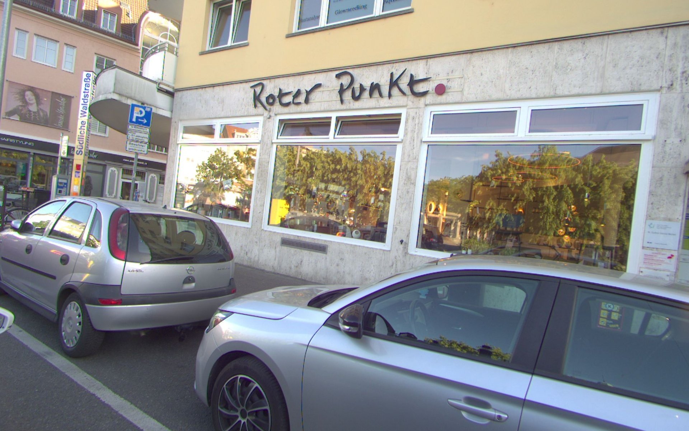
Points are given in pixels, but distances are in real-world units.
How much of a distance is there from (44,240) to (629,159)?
30.8 feet

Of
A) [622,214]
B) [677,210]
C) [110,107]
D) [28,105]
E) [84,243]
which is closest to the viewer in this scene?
[84,243]

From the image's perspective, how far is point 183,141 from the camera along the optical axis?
32.5ft

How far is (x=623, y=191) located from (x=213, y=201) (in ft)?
30.9

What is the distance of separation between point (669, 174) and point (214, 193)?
9127 millimetres

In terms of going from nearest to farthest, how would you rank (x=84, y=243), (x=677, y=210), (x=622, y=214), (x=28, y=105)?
(x=84, y=243)
(x=677, y=210)
(x=622, y=214)
(x=28, y=105)

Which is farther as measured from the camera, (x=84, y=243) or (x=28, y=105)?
(x=28, y=105)

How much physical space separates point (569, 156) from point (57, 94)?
27733 millimetres

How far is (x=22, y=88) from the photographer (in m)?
21.0

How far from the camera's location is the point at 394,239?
657 centimetres

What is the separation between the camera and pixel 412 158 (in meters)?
6.44

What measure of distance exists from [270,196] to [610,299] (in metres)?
7.37

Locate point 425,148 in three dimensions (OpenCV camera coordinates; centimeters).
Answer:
(144, -134, 640)

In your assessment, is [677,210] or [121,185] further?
[121,185]

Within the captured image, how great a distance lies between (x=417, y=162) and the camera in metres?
6.42

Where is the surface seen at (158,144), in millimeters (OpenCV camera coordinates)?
(-8443, -3474, 15927)

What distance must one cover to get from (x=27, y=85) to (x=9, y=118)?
7.12 feet

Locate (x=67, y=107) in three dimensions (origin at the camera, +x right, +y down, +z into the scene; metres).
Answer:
(-17.57, -7.12, 22.33)

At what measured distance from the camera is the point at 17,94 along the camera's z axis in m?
20.9

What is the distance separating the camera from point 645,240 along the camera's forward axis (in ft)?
15.5

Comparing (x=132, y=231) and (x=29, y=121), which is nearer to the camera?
(x=132, y=231)

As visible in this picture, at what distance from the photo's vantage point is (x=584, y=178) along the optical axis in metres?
11.7

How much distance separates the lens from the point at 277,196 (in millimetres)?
8513
